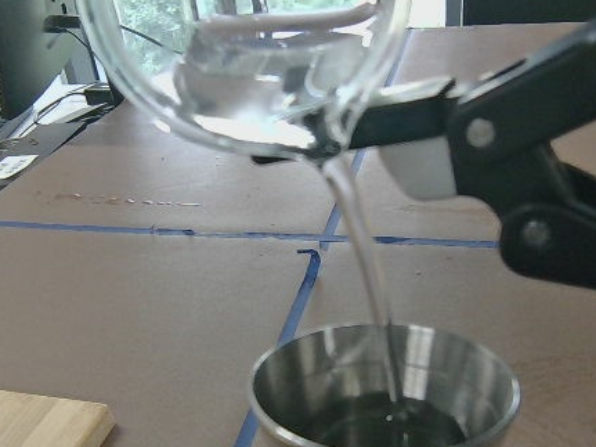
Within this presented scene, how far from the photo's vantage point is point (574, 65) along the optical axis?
10.0 centimetres

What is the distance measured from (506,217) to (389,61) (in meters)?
0.036

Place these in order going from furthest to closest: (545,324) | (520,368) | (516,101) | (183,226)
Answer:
(183,226) > (545,324) > (520,368) > (516,101)

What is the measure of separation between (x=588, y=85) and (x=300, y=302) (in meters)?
0.417

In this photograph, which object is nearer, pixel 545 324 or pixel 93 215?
pixel 545 324

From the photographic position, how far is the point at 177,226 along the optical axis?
0.639 meters

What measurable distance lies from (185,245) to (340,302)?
0.576 ft

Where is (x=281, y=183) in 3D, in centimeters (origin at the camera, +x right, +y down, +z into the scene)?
(-1.8, -4.3, 70.1)

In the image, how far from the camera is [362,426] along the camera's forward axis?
0.180 m

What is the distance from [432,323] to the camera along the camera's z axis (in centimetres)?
46.4

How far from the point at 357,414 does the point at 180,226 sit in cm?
47.8

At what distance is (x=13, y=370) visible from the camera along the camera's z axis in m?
0.470

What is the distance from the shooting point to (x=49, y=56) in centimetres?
101.4

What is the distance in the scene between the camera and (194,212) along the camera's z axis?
65.9 centimetres

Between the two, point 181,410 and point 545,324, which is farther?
point 545,324

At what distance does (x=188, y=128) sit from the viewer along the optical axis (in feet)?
0.385

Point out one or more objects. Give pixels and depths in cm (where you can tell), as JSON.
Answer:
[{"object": "monitor", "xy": [11, 10], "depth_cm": 87.1}, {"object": "squat clear glass cup", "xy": [246, 33]}]

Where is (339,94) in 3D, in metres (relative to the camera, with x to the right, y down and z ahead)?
(0.008, -0.023, 0.118)
